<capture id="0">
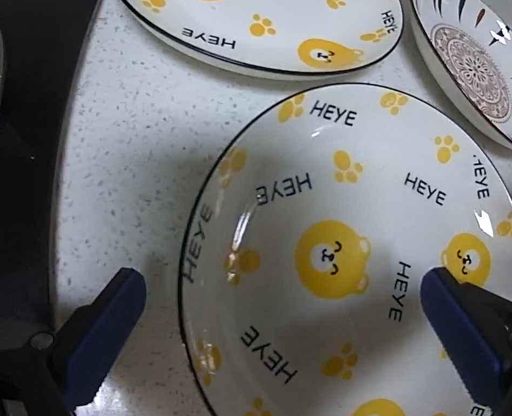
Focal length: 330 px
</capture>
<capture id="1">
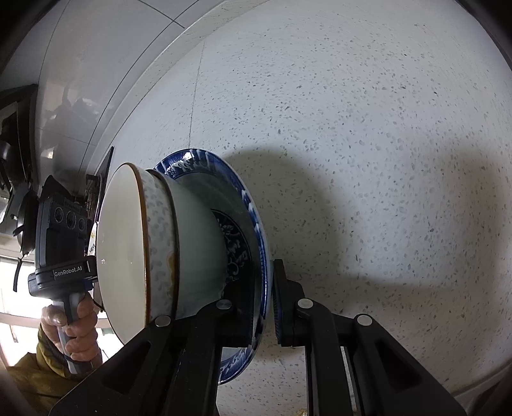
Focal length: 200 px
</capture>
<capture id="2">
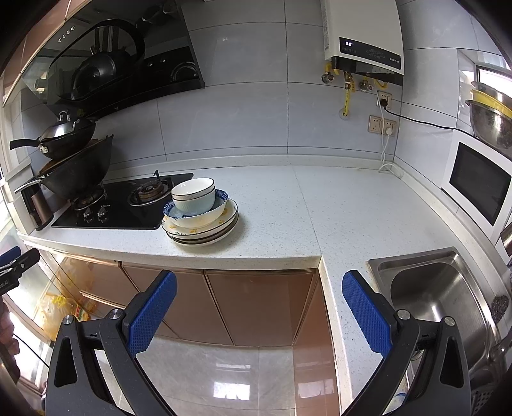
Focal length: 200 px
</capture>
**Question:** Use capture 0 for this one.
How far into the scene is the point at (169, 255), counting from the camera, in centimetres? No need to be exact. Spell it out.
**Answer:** fifteen centimetres

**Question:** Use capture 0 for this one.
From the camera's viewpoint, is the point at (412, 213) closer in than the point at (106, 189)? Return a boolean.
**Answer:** false

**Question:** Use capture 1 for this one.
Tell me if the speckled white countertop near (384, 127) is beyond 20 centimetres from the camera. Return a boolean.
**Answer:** false

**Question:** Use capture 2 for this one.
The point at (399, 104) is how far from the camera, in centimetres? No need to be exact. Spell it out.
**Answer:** sixty-seven centimetres

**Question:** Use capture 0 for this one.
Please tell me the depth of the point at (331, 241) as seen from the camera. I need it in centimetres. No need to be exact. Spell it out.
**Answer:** sixteen centimetres

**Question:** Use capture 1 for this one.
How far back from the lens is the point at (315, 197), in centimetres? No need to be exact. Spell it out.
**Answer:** twelve centimetres

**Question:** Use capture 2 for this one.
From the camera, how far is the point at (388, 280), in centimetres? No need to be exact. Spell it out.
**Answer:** thirty-six centimetres

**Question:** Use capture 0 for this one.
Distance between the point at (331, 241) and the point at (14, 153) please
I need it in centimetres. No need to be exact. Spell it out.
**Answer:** sixteen centimetres

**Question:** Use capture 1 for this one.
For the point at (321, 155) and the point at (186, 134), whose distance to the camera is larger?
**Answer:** the point at (186, 134)

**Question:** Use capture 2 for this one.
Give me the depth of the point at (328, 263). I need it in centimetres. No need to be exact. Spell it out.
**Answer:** forty-one centimetres

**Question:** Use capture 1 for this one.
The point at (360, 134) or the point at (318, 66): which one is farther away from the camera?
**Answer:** the point at (318, 66)

